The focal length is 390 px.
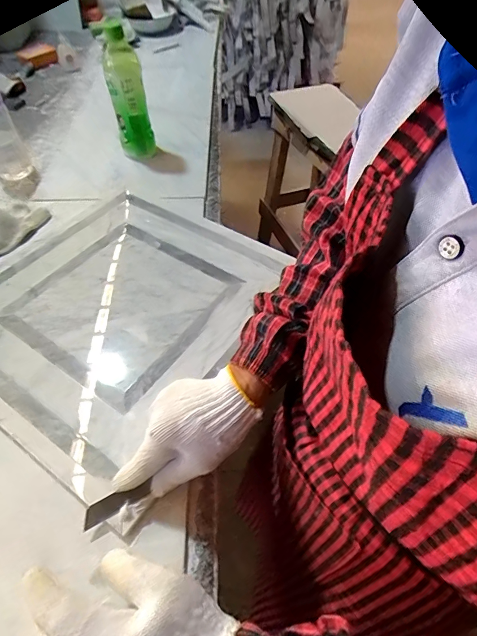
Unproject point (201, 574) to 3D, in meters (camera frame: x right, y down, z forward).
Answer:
(-0.032, 0.225, 0.337)

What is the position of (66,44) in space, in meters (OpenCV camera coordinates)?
(-0.409, -0.652, 0.921)

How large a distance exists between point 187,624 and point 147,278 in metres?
0.386

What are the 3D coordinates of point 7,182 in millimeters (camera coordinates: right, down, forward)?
(-458, -268, 765)

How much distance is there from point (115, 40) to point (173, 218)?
29.4 centimetres

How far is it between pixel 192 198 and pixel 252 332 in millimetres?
441

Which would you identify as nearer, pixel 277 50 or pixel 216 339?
pixel 216 339

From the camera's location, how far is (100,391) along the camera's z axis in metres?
0.423

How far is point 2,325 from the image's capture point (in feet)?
1.606

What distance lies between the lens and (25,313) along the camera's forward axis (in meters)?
0.504

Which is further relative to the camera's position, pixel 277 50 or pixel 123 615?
pixel 277 50

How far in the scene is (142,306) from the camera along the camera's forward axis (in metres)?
0.501

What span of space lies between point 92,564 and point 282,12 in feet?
8.102

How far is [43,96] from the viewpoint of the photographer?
93.6cm

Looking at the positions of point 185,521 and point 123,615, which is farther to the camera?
point 185,521

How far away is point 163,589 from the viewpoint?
0.875 feet

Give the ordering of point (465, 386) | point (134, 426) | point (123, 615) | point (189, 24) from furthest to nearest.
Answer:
point (189, 24) > point (134, 426) > point (123, 615) > point (465, 386)

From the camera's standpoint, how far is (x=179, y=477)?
0.341 metres

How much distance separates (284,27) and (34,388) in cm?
231.1

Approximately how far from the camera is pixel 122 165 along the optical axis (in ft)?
2.468

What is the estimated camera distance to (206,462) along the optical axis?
326mm

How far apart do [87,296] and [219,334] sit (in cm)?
19.1

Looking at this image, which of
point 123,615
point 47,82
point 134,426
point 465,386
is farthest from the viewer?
point 47,82
